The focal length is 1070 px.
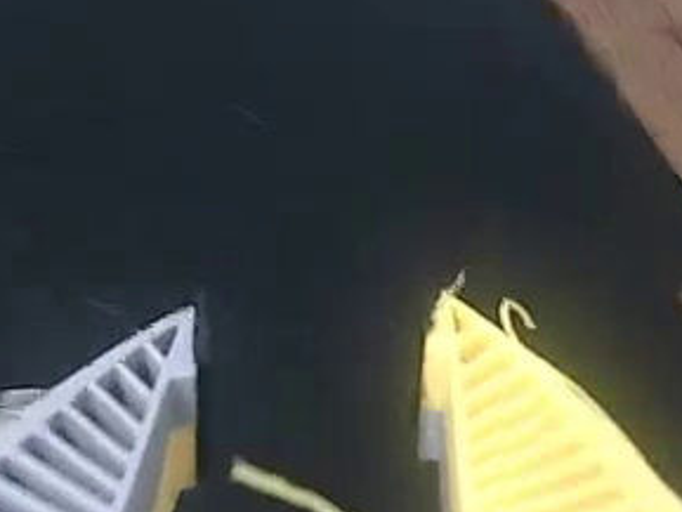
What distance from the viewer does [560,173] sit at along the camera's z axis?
0.290 meters

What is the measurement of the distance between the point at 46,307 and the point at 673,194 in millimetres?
167

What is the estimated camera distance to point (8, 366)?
245 mm

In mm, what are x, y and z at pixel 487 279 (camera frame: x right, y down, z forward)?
(36, 6, 267)

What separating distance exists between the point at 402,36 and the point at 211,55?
5.8cm

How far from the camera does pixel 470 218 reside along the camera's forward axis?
277 millimetres

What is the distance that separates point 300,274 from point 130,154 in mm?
60

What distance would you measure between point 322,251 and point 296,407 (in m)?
0.043

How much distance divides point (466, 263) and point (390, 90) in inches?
2.51

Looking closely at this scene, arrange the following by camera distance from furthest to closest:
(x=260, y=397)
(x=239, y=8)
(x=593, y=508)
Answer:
1. (x=239, y=8)
2. (x=260, y=397)
3. (x=593, y=508)

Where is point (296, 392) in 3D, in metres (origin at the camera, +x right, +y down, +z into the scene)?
(-0.010, 0.031, 0.245)

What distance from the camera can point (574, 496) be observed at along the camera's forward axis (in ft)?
0.326

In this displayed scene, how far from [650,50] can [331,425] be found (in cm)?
14.6

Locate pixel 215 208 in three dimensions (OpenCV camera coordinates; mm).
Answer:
(-32, -12, 274)

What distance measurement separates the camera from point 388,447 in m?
0.239

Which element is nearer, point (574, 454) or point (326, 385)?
point (574, 454)

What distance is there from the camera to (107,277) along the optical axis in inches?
10.26

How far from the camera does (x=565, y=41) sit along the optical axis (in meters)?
0.329

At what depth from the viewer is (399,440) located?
241mm

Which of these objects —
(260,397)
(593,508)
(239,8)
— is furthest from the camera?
(239,8)

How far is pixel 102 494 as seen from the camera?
100mm

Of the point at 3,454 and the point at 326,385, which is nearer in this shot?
the point at 3,454

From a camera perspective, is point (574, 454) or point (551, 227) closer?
point (574, 454)
